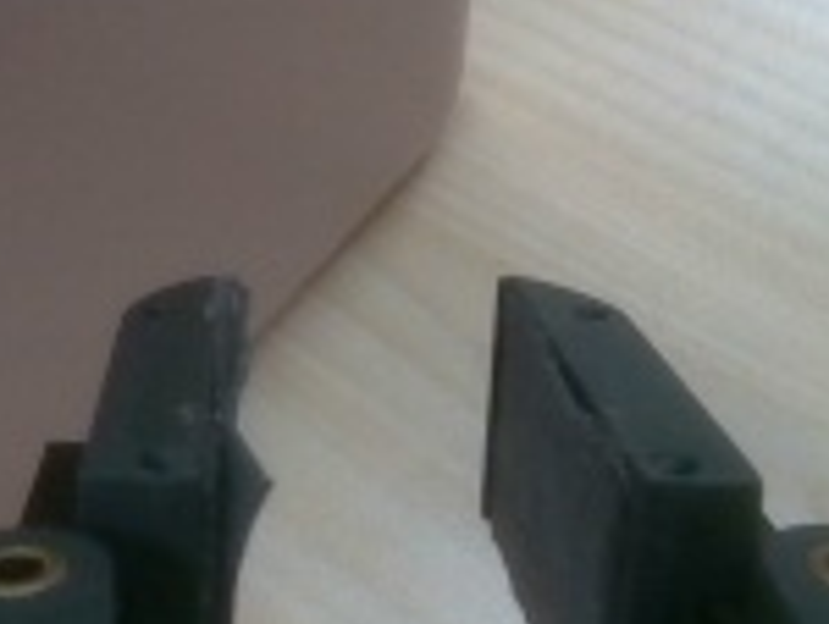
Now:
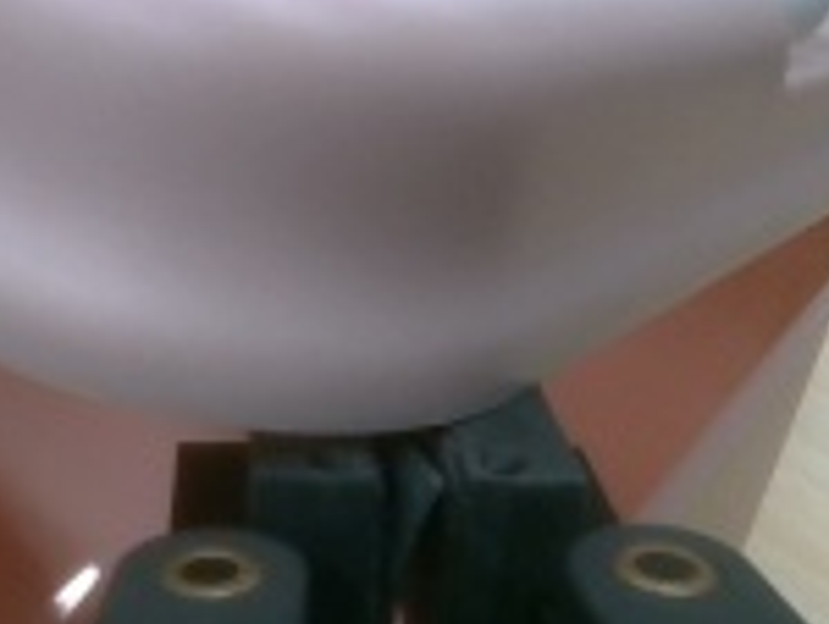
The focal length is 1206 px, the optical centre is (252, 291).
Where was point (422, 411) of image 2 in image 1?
moved
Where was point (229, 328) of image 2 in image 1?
moved
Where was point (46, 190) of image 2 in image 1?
out of view
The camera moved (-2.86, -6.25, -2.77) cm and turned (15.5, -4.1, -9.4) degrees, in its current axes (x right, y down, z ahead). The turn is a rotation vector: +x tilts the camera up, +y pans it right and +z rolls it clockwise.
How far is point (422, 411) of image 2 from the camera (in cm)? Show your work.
Same point in image 1: it moved, so can't triangulate
Depth by eye ≈ 8.2 cm
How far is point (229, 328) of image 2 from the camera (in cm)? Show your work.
Same point in image 1: it moved, so can't triangulate
Depth by eye ≈ 7.7 cm
